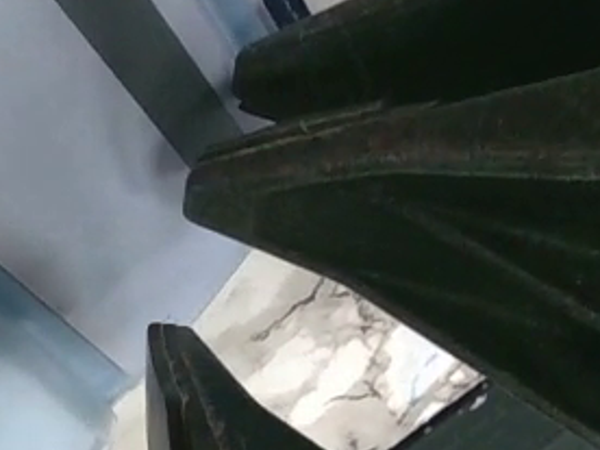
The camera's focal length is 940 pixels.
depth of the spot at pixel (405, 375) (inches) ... 10
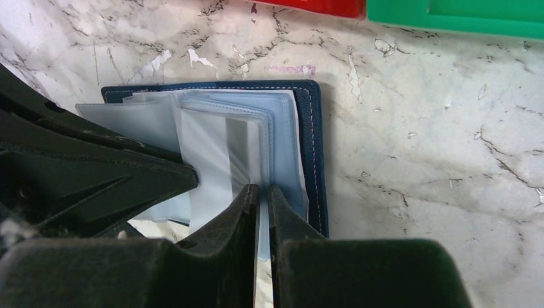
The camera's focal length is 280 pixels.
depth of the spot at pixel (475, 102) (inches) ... 4
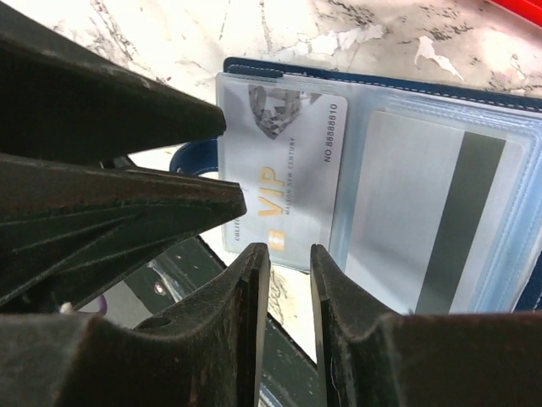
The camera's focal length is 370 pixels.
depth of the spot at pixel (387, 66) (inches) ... 5
